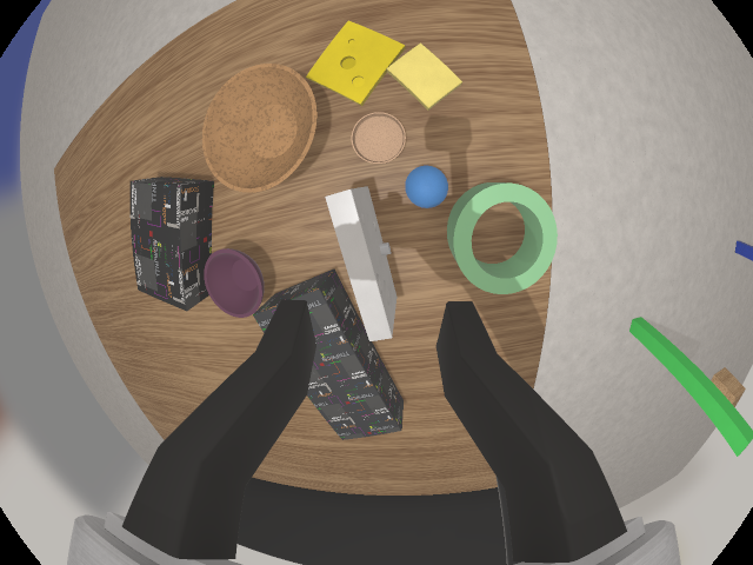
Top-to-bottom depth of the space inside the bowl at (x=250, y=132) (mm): 42
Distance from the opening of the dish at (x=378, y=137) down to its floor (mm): 7
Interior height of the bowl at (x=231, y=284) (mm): 33
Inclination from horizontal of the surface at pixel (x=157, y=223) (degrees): 0
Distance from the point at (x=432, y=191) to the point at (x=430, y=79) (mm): 123
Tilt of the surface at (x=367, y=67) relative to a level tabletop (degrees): 0
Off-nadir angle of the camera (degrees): 23
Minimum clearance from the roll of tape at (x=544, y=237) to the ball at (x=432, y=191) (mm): 16
